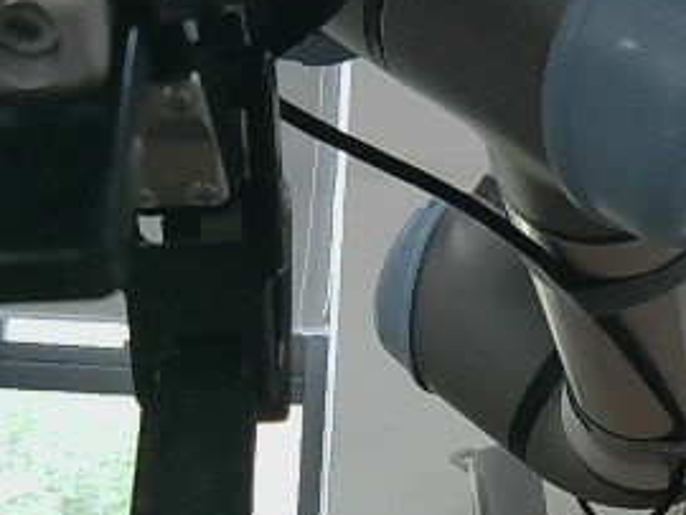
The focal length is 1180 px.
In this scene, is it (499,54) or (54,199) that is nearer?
(54,199)

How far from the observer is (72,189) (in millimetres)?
143

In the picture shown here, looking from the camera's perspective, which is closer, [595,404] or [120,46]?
[120,46]

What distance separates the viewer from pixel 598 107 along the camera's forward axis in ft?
1.115

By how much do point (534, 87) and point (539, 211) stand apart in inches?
2.79

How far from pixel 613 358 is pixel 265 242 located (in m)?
0.283

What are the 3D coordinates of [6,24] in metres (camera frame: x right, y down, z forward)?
(-0.042, -0.029, 0.152)

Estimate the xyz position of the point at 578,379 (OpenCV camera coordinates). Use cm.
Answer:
(10.3, 5.3, 50.9)

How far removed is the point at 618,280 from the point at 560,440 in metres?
0.140

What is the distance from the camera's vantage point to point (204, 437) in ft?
0.727

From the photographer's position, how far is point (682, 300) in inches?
17.93

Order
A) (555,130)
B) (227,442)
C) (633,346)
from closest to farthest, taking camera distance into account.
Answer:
(227,442), (555,130), (633,346)

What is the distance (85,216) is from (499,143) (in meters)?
0.267

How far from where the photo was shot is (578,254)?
17.13 inches

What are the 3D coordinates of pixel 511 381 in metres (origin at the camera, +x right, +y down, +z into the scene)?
(0.083, 0.061, 0.571)

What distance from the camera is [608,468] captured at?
54.3 centimetres

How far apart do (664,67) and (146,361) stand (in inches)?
6.85

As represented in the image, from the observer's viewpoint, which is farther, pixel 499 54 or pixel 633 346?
pixel 633 346

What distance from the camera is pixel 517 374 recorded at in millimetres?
568

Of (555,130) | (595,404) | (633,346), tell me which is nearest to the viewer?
(555,130)

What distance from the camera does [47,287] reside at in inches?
5.36

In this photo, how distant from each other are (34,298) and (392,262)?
48.7cm

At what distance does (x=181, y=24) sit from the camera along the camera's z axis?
0.172 metres
